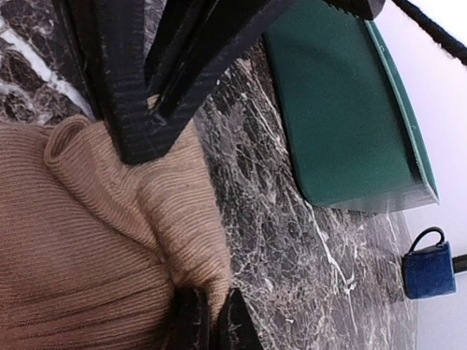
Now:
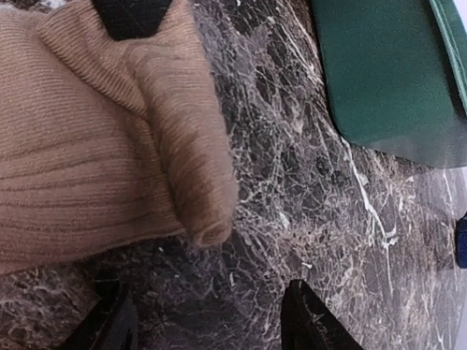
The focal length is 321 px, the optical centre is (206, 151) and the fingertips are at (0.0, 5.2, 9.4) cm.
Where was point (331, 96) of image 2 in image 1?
[296, 165]
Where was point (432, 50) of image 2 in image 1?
[391, 121]
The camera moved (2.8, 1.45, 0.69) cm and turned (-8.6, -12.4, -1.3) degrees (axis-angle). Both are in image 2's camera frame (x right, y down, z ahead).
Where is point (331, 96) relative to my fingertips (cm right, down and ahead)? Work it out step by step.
In image 1: (296, 165)
Lens distortion: too large to triangulate
Depth ≈ 18.3 cm
Right of the camera ≈ 7.6 cm
Down from the camera ≈ -3.3 cm
Offset = (right, down, depth) - fingertips = (7.6, -3.3, 18.3) - (0.0, 5.2, 9.4) = (7.6, -8.5, 8.9) cm
Would closing now pinch that exact spot? no
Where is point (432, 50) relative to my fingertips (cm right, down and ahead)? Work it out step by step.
In image 1: (391, 121)
Lens distortion: too large to triangulate
Depth ≈ 12.5 cm
Right of the camera ≈ 11.1 cm
Down from the camera ≈ -4.9 cm
Offset = (right, down, depth) - fingertips = (11.1, -4.9, 12.5) - (0.0, 5.2, 9.4) = (11.1, -10.1, 3.1) cm
Would closing now pinch that exact spot? no
